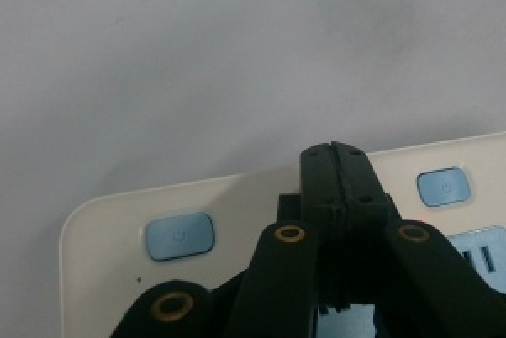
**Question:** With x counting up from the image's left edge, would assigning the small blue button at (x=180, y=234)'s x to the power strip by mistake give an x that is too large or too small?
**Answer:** too small

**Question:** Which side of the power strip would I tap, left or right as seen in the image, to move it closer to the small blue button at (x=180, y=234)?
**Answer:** right

